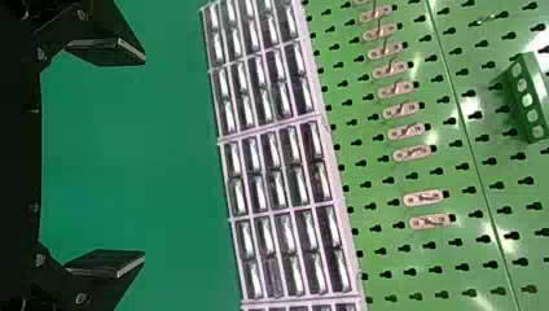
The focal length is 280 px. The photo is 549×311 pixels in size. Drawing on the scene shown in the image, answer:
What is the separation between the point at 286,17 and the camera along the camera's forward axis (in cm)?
57.5

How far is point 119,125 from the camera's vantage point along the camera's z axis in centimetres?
35.8

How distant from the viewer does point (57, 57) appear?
0.974ft

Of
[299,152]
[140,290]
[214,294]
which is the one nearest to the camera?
[140,290]

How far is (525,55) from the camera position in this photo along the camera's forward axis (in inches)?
19.81

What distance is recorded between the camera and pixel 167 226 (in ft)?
1.311

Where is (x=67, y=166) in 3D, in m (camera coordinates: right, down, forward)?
(-0.211, 0.009, 0.281)

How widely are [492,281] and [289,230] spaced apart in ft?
1.366

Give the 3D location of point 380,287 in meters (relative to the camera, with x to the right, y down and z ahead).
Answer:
(0.228, 0.282, 0.608)

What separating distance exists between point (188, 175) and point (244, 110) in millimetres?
189

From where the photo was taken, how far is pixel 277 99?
0.568 metres

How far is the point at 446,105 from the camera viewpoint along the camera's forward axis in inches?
23.79

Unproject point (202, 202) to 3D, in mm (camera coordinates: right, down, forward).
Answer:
(-131, 80, 499)

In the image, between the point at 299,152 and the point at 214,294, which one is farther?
the point at 299,152

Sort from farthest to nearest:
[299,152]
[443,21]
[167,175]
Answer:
[443,21] > [299,152] > [167,175]

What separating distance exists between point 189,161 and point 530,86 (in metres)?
0.624

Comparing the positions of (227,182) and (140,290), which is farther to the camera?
(227,182)

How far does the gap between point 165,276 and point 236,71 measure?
42.0 centimetres

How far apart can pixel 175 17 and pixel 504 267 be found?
0.812 metres

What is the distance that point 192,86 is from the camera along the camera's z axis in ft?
1.810

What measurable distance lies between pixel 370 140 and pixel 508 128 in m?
0.268

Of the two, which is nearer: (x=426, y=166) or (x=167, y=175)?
(x=167, y=175)

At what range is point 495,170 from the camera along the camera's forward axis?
1.847ft
